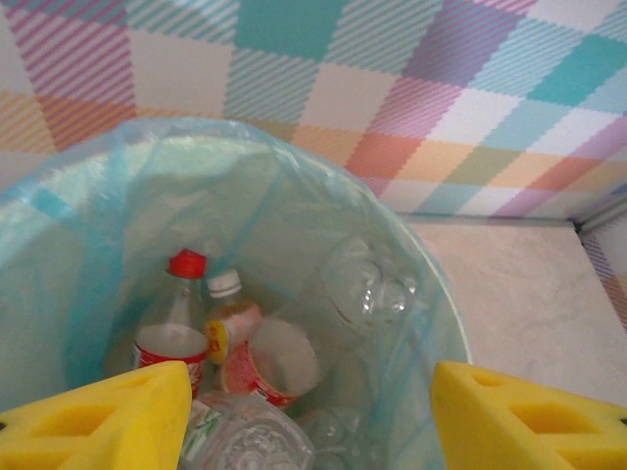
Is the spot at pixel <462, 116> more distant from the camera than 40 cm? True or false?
true
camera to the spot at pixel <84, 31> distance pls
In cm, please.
Depth: 31.6 cm.
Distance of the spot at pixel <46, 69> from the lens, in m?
Looks like 0.340 m.
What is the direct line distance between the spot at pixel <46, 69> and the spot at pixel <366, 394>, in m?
Estimated: 0.387 m.
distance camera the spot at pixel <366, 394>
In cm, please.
That's 27.7 cm.
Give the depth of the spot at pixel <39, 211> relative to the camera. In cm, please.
About 19.3 cm.
